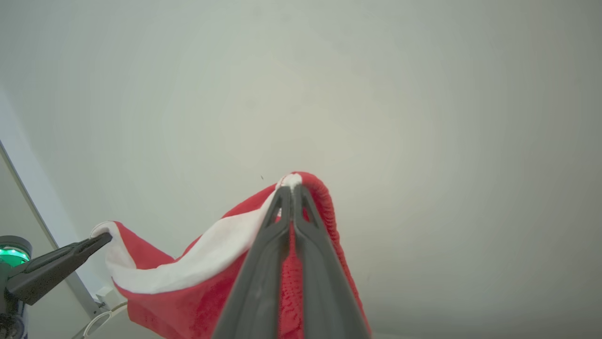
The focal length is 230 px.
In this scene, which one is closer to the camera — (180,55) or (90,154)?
(180,55)

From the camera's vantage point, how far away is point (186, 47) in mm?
418

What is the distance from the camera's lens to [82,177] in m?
0.619

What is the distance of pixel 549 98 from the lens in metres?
0.293

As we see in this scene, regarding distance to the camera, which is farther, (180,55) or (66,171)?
(66,171)

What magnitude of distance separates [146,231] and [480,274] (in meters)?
0.772

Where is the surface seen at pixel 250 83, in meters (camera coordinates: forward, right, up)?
(0.406, -0.085, 0.151)

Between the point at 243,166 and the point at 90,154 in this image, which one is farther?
the point at 90,154

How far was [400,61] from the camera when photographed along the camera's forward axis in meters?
0.332

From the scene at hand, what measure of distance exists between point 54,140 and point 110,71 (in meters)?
0.319

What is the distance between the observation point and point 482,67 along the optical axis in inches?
12.04

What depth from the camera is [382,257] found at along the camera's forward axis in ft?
1.467

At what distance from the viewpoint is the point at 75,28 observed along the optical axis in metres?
0.471

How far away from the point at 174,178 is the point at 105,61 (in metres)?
0.289

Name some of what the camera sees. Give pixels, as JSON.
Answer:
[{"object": "garment", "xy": [188, 282]}]

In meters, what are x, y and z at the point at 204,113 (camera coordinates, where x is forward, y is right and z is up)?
(0.450, -0.185, 0.109)

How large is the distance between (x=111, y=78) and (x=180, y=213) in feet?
1.098

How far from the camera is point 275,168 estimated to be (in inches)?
17.54
